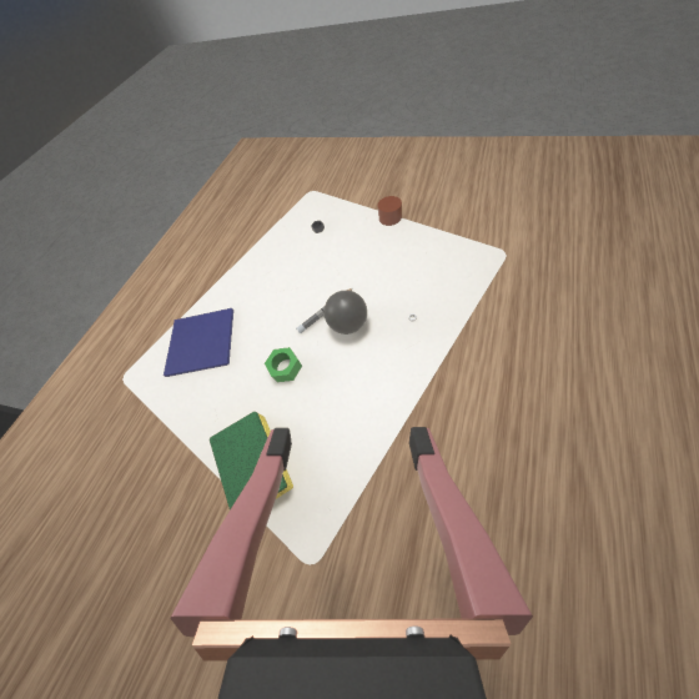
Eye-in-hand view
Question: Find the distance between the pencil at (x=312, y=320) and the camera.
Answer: 39.6 centimetres

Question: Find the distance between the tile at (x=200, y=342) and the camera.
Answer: 41.5 centimetres

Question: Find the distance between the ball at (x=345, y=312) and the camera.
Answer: 34.1 centimetres

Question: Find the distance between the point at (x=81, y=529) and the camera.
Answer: 32.8 centimetres

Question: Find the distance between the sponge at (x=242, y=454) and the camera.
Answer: 30.8 centimetres

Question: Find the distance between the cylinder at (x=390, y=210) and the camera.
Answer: 44.7 centimetres

